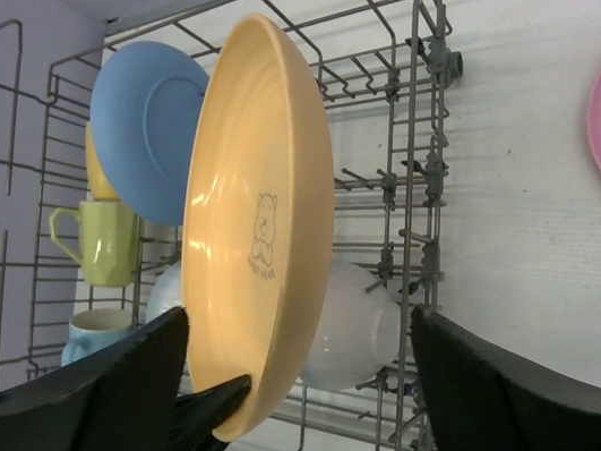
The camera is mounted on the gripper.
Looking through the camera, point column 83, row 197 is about 32 inches away.
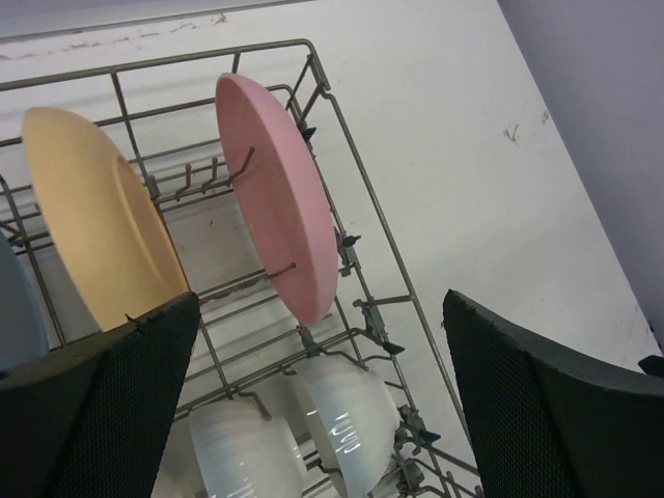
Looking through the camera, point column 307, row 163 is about 9 inches away.
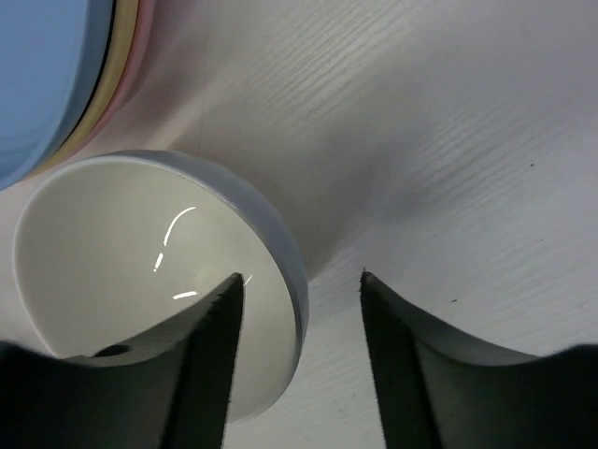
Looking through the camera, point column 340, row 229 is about 7 inches away.
